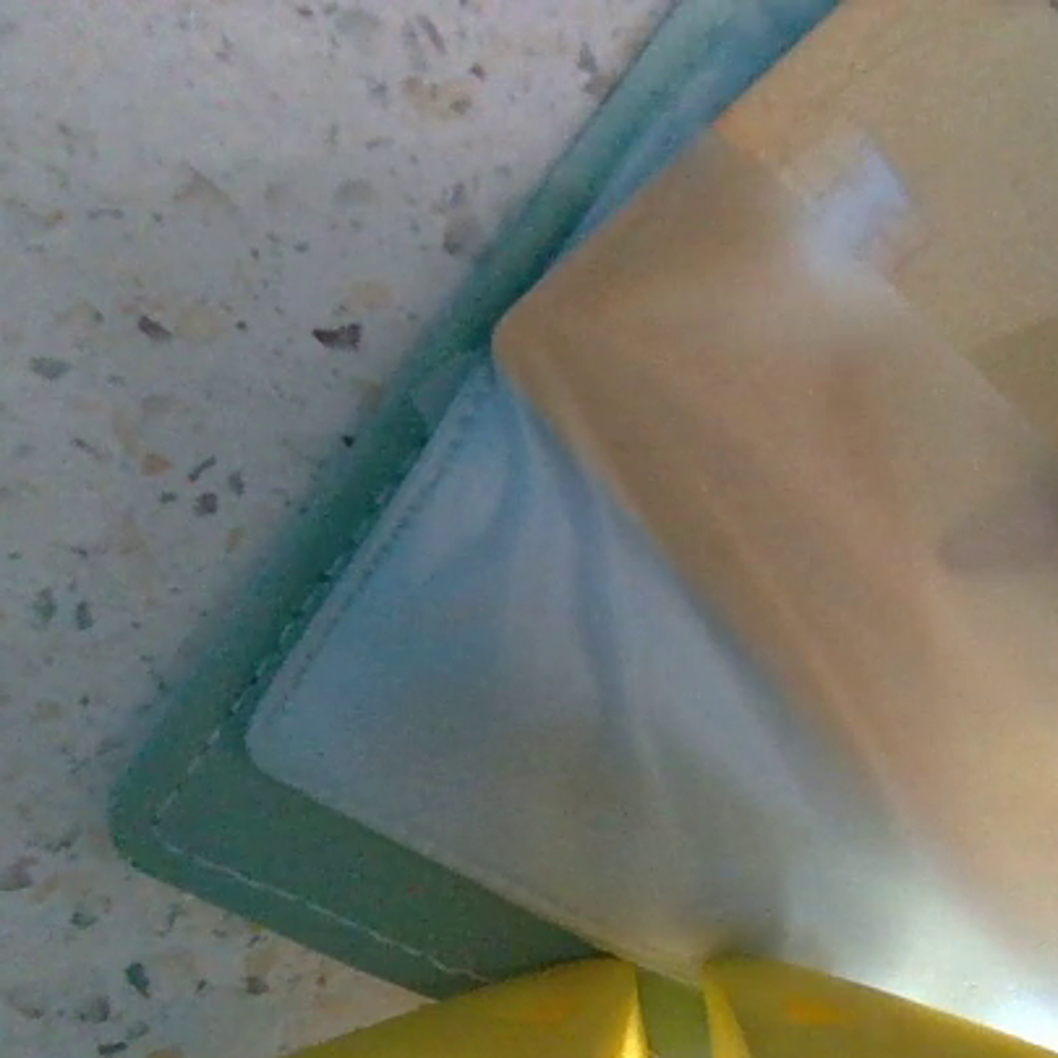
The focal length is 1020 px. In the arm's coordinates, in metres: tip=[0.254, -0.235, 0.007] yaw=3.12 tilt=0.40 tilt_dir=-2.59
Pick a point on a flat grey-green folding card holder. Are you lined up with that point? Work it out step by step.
Flat grey-green folding card holder: at (385, 886)
Spot straight below the gripper: (672, 999)
Error right in the image ≈ -0.024 m
Error up in the image ≈ 0.015 m
Image right, in the arm's axes = (cos(yaw), sin(yaw)) = (cos(3.12), sin(3.12)) = (-1.000, 0.022)
Image up, in the arm's axes = (-sin(yaw), cos(yaw)) = (-0.022, -1.000)
Move = error right × image right + error up × image up = -0.024 × (-1.000, 0.022) + 0.015 × (-0.022, -1.000) = (0.024, -0.016) m
Goal = tip + move = (0.254, -0.235) + (0.024, -0.016) = (0.278, -0.251) m
Distance to move = √(0.024² + (-0.016)²) = 0.029 m
Lined up (within 0.02 m)? 0.029 ≥ 0.02, so no
